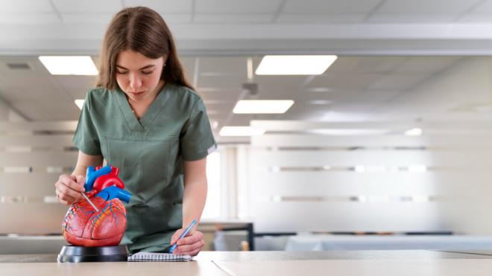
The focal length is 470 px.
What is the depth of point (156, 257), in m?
0.863
